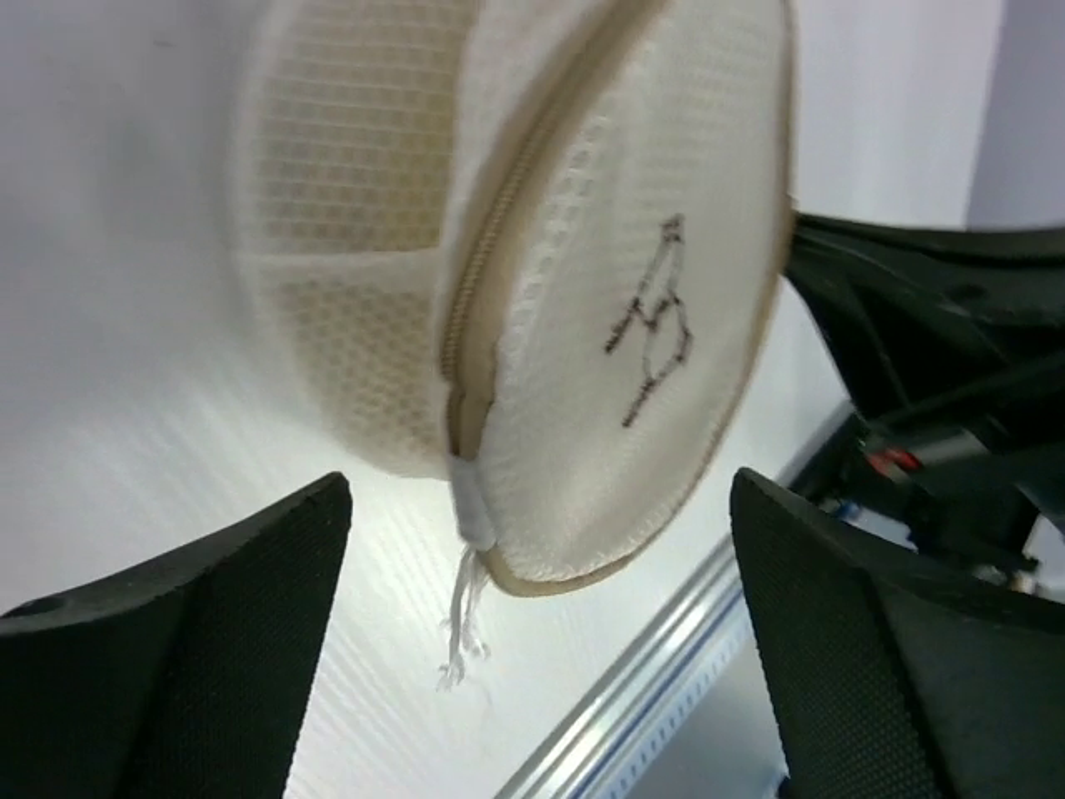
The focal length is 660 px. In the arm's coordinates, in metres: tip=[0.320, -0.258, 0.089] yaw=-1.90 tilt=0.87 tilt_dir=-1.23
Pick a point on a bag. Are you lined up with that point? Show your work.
Bag: pixel (511, 208)
Going straight down, the gripper lands at: (531, 482)
Error right in the image ≈ -0.008 m
Error up in the image ≈ 0.061 m
Image right, in the arm's axes = (cos(yaw), sin(yaw)) = (cos(-1.90), sin(-1.90)) = (-0.323, -0.946)
Image up, in the arm's axes = (-sin(yaw), cos(yaw)) = (0.946, -0.323)
Move = error right × image right + error up × image up = -0.008 × (-0.323, -0.946) + 0.061 × (0.946, -0.323) = (0.060, -0.012) m
Target = tip + move = (0.320, -0.258) + (0.060, -0.012) = (0.380, -0.270) m
Length of the move = √(0.060² + (-0.012)²) = 0.061 m
Lined up (within 0.02 m)? 0.061 ≥ 0.02, so no
